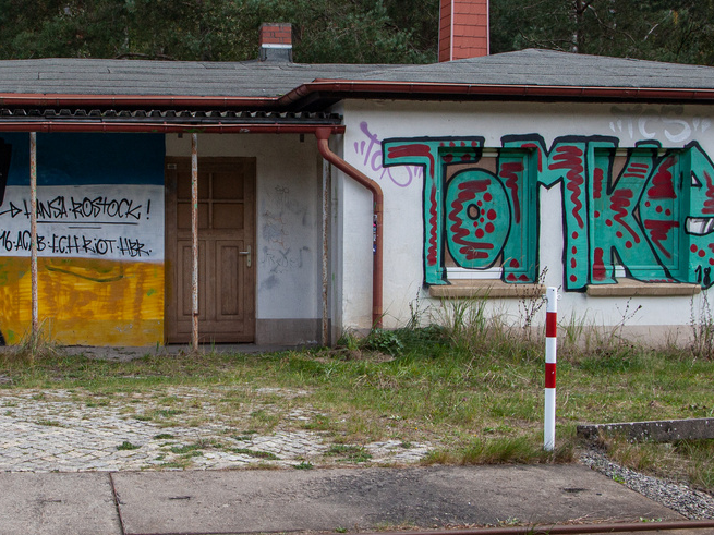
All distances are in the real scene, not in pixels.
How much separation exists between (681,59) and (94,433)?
23078 millimetres

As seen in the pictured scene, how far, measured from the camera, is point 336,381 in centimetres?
1027

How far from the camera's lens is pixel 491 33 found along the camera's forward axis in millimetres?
25108

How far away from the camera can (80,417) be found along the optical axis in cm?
824

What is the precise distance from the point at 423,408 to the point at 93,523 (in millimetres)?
4013

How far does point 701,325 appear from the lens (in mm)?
13014

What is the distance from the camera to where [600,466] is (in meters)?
7.33

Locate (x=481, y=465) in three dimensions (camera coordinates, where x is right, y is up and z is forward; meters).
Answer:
(0.78, -1.28, 7.21)

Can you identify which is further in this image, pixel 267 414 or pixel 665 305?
pixel 665 305

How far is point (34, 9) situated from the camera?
22.3 meters

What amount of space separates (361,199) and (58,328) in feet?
12.7

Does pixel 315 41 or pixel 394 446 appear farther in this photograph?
pixel 315 41

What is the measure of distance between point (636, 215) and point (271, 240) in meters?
4.22

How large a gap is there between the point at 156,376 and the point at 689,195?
6.57 m

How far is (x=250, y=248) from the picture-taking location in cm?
1308

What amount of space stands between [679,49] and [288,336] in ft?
59.6

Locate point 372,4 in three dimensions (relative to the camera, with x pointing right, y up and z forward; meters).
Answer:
(0.28, 5.56, 23.00)

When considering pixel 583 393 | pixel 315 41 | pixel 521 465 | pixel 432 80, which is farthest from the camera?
pixel 315 41

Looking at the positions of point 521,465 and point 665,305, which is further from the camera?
point 665,305

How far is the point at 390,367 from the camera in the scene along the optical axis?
1102 centimetres

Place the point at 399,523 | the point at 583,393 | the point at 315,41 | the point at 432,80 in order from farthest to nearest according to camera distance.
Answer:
the point at 315,41, the point at 432,80, the point at 583,393, the point at 399,523

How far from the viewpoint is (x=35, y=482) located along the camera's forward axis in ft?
20.5

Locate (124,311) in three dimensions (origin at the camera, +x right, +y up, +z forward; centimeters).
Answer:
(-277, -52, 1267)
